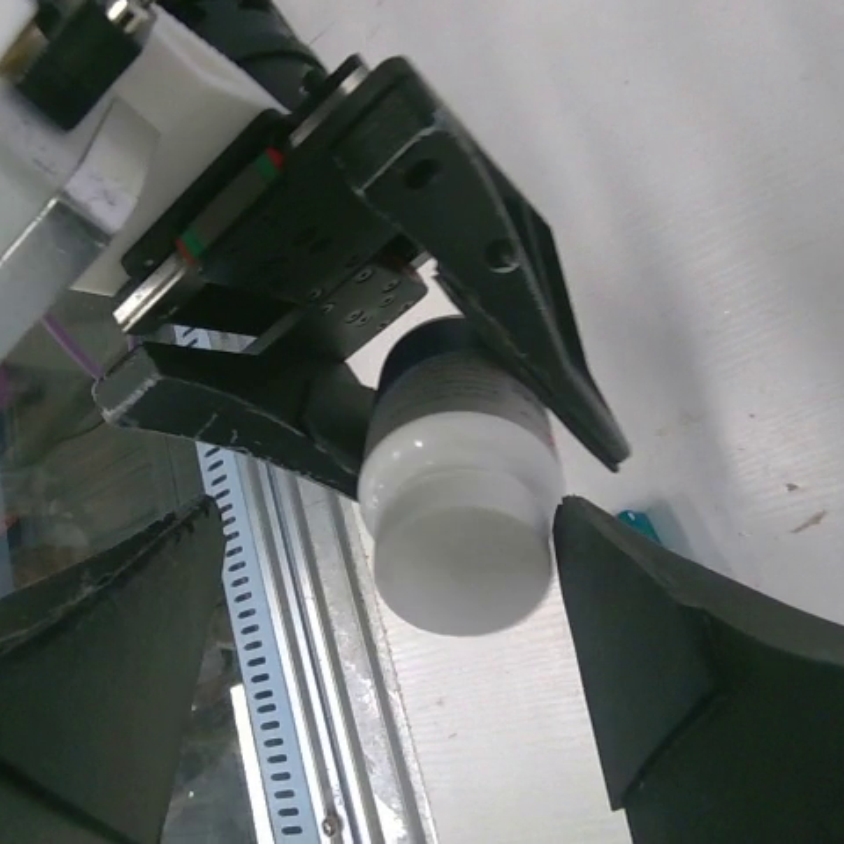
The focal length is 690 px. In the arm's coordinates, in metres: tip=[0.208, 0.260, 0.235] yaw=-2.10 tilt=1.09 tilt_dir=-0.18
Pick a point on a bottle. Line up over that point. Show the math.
Bottle: pixel (461, 473)
Where the gripper would land: (389, 507)
Offset right in the picture ≈ 0.015 m
Offset up in the picture ≈ 0.008 m
Picture right, in the arm's axes = (cos(yaw), sin(yaw)) = (cos(-2.10), sin(-2.10)) = (-0.505, -0.863)
Picture up, in the arm's axes = (-sin(yaw), cos(yaw)) = (0.863, -0.505)
Move = offset right × picture right + offset up × picture up = 0.015 × (-0.505, -0.863) + 0.008 × (0.863, -0.505) = (-0.001, -0.017) m
Target = tip + move = (0.208, 0.260) + (-0.001, -0.017) = (0.207, 0.243) m
Distance to move = √((-0.001)² + (-0.017)²) = 0.017 m
Lined up before moving (within 0.02 m)? 0.017 < 0.02, so yes
